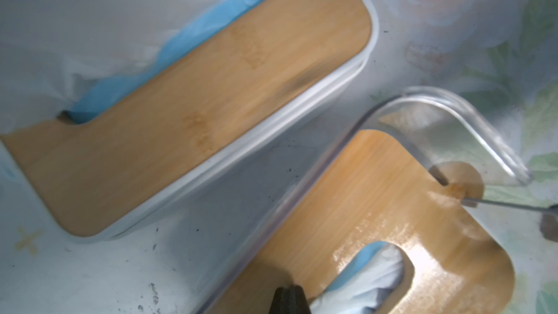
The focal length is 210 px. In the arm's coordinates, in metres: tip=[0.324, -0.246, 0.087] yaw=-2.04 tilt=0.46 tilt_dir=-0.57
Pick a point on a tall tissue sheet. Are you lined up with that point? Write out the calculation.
Tall tissue sheet: at (52, 53)
Going straight down, the gripper lands at: (289, 288)
Offset right in the image ≈ -0.091 m
Offset up in the image ≈ 0.094 m
Image right, in the arm's axes = (cos(yaw), sin(yaw)) = (cos(-2.04), sin(-2.04)) = (-0.452, -0.892)
Image up, in the arm's axes = (-sin(yaw), cos(yaw)) = (0.892, -0.452)
Move = offset right * image right + offset up * image up = -0.091 * (-0.452, -0.892) + 0.094 * (0.892, -0.452) = (0.125, 0.039) m
Goal = tip + move = (0.324, -0.246) + (0.125, 0.039) = (0.449, -0.207) m
Length of the move = sqrt(0.125^2 + 0.039^2) = 0.131 m
Lined up (within 0.02 m)? 0.131 >= 0.02, so no
